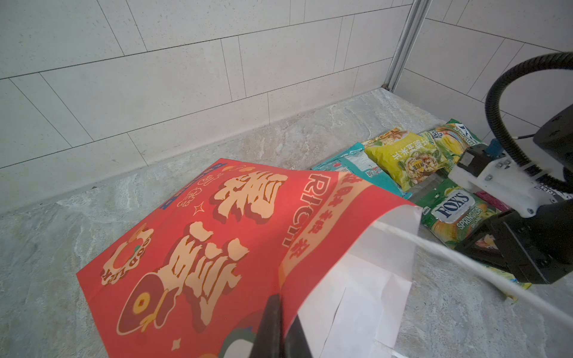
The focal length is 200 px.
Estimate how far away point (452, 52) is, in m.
0.57
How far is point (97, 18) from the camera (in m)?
0.32
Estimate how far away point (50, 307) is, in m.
0.28
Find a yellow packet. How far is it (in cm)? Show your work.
Pixel: (403, 152)
Edge pixels: (388, 132), (423, 179)
Apparent size = sqrt((423 - 388)**2 + (179 - 132)**2) = 59 px
True size ~ 11.9 cm
Distance = focal length * true size / apparent size = 200 * 11.9 / 59 = 40.3 cm
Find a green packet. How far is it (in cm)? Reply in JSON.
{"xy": [353, 162], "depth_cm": 43.0}
